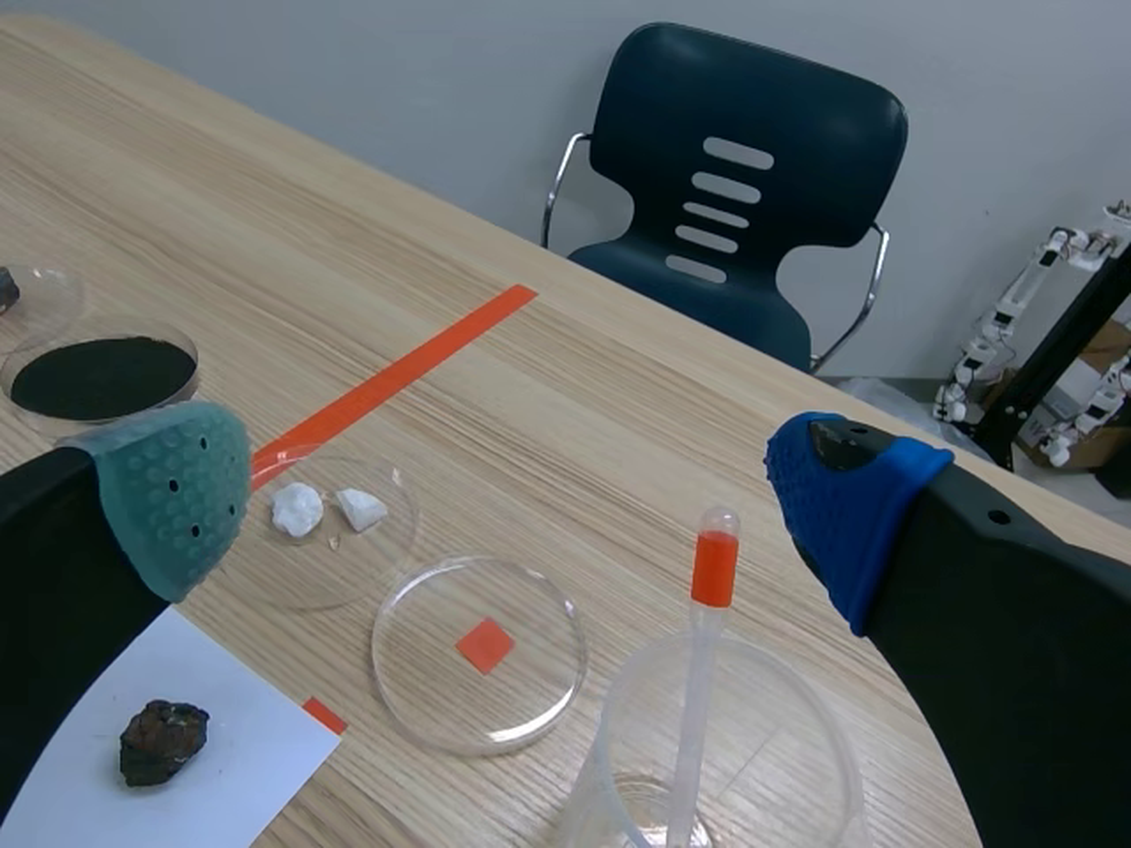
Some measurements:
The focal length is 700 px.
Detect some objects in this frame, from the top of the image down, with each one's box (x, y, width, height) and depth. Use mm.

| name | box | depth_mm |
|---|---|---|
| dark blue chair | [543, 23, 364, 348] | 1082 |
| clear petri dish | [0, 265, 83, 90] | 400 |
| clear petri dish | [0, 316, 200, 122] | 368 |
| black powder | [11, 337, 185, 85] | 364 |
| cardboard box | [1016, 426, 115, 46] | 1681 |
| clear petri dish | [214, 447, 205, 163] | 316 |
| white stone | [272, 482, 51, 57] | 319 |
| white stone | [336, 489, 53, 45] | 333 |
| plastic dropper | [666, 507, 74, 341] | 217 |
| clear petri dish | [373, 556, 215, 200] | 298 |
| white paper sheet | [0, 610, 339, 238] | 254 |
| clear plastic beaker | [558, 634, 311, 214] | 250 |
| dark brown rock | [120, 700, 89, 86] | 232 |

